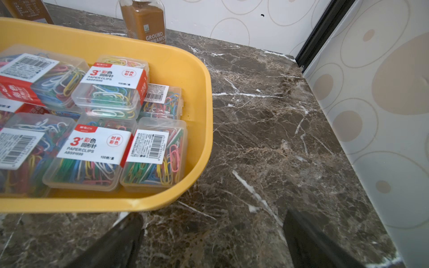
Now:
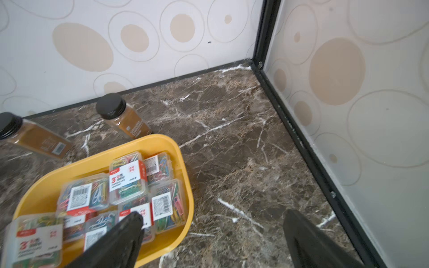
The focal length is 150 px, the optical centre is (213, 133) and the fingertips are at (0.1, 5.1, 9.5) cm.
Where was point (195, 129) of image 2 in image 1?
[222, 85]
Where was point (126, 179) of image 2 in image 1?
[114, 80]
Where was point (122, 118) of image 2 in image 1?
[144, 8]
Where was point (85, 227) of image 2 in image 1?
[10, 120]
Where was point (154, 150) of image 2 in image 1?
[167, 79]
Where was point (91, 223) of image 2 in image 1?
[24, 121]
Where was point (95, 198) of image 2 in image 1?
[50, 82]
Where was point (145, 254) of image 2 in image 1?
[88, 197]
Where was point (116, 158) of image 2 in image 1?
[113, 56]
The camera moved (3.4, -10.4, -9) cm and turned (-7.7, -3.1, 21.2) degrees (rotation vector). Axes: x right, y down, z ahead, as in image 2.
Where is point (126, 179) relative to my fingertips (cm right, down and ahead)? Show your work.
Match in image 1: (114, 80)
Lens distortion: small
With the camera's turn undone = (114, 80) rotated by (7.7, 3.1, -21.2) degrees = (106, 98)
Parallax in y = 98 − 179 = -81 px
Pixels from centre = 98 − 133 = -35 px
Depth = (focal length × move down − pixels from centre × move ahead) / parallax = (150 × (-10.4) − (-35) × (-9)) / (-81) = (-1560 − 315) / (-81) = -1875 / (-81) = 23.1 cm
Right of the camera ≈ -13.4 cm
Down from the camera ≈ 6.8 cm
Offset = (right, down, depth) − fingertips = (-13.4, 6.8, 23.1) − (0.1, 5.1, 9.5) = (-13.5, 1.7, 13.6) cm
If I closed now, would that point be between the fingertips? no
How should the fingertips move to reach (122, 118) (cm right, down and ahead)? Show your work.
Match in image 1: (144, 8)
Lens distortion: small
With the camera's turn undone = (144, 8) rotated by (7.7, 3.1, -21.2) degrees = (99, 12)
Parallax in y = 12 − 118 = -106 px
Pixels from centre = 12 − 133 = -121 px
Depth = (focal length × move down − pixels from centre × move ahead) / parallax = (150 × (-10.4) − (-121) × (-9)) / (-106) = (-1560 − 1089) / (-106) = -2649 / (-106) = 25.0 cm
Right of the camera ≈ -15.3 cm
Down from the camera ≈ -2.3 cm
Offset = (right, down, depth) − fingertips = (-15.3, -2.3, 25.0) − (0.1, 5.1, 9.5) = (-15.4, -7.4, 15.5) cm
If I closed now, would that point be between the fingertips? no
